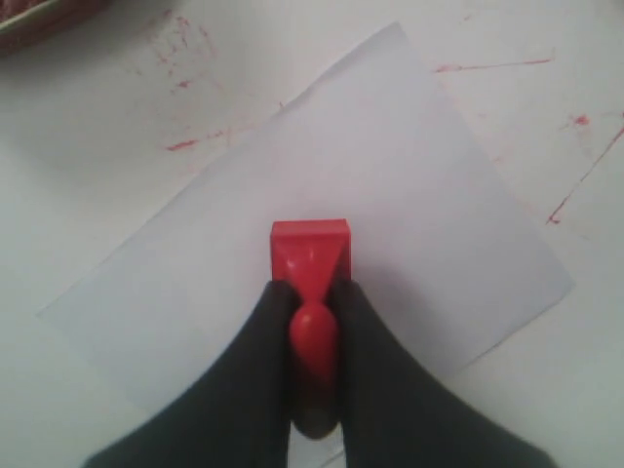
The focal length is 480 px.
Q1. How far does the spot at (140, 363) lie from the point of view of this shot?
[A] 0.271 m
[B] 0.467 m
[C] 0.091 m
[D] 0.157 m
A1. D

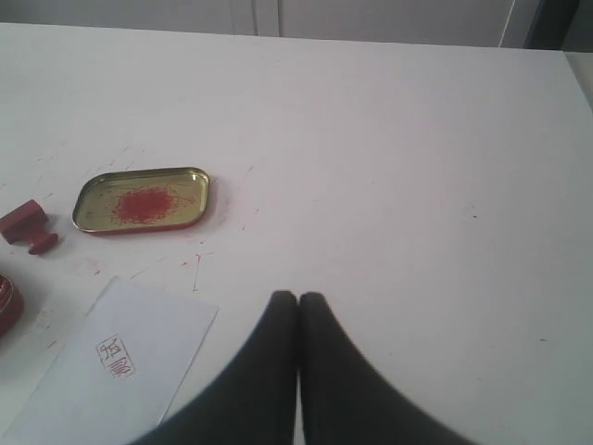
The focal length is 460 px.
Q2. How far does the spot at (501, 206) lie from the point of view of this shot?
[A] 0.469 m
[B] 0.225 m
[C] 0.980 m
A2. A

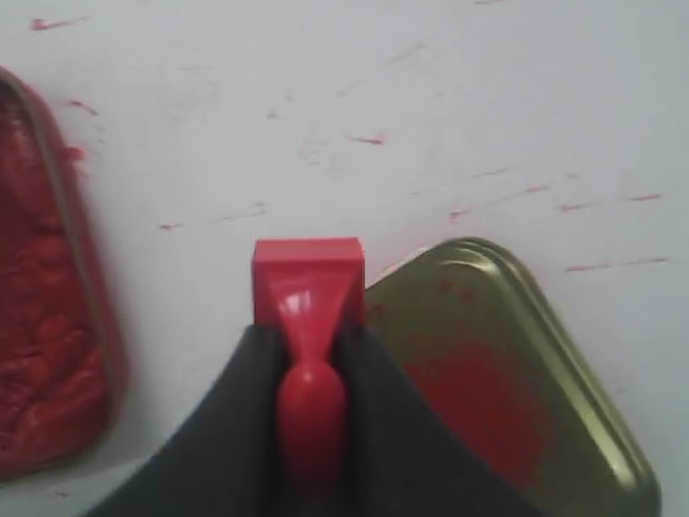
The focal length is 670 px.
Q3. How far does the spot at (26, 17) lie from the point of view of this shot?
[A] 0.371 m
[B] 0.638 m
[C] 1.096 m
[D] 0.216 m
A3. D

